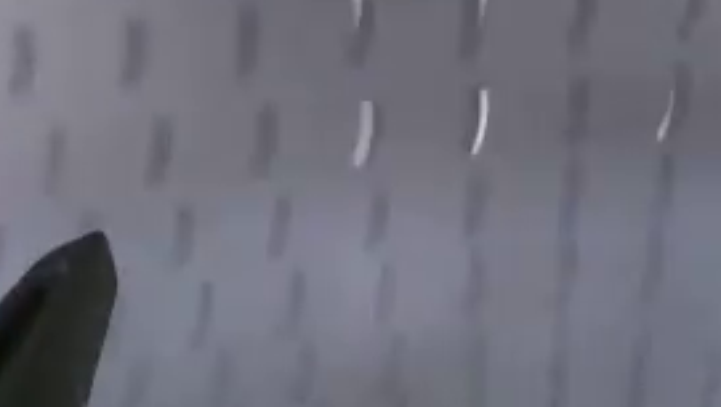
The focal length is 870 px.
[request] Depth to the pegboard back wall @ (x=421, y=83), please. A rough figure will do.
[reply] The pegboard back wall @ (x=421, y=83) is at a depth of 9 inches.
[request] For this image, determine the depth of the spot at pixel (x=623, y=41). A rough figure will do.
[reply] The camera sees the spot at pixel (x=623, y=41) at a depth of 9 inches.
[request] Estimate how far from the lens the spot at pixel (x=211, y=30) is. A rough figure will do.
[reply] From the viewpoint of this photo, the spot at pixel (x=211, y=30) is 9 inches away.
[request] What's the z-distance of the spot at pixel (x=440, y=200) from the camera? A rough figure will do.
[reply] Relative to the camera, the spot at pixel (x=440, y=200) sits at a depth of 10 inches.
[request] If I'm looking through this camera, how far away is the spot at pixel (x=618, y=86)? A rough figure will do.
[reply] From the viewpoint of this photo, the spot at pixel (x=618, y=86) is 10 inches away.
